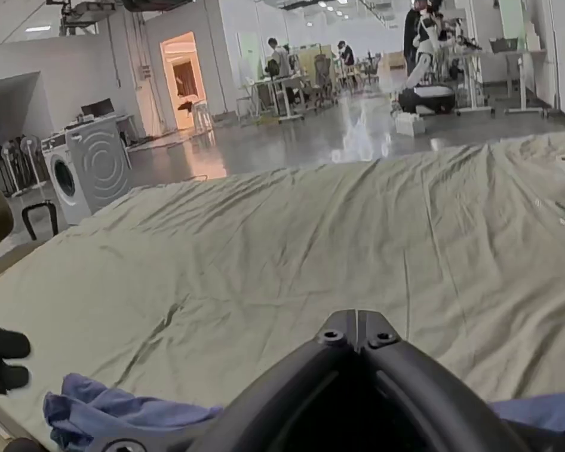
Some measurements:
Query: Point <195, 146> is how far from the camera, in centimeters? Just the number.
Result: 545.0
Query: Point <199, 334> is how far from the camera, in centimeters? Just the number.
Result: 54.3
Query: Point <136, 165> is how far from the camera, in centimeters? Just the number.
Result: 523.2
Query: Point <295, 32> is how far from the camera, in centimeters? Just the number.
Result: 653.3
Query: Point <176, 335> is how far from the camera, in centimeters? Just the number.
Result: 54.8
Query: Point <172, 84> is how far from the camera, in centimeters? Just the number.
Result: 728.0
